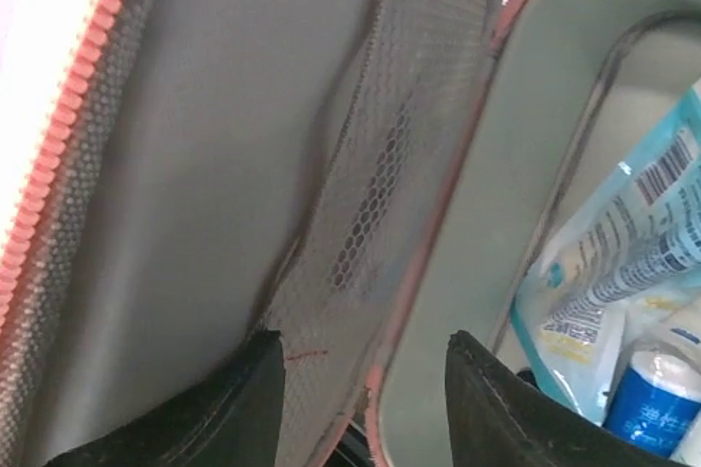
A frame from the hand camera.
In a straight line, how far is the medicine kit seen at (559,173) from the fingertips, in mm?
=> 212
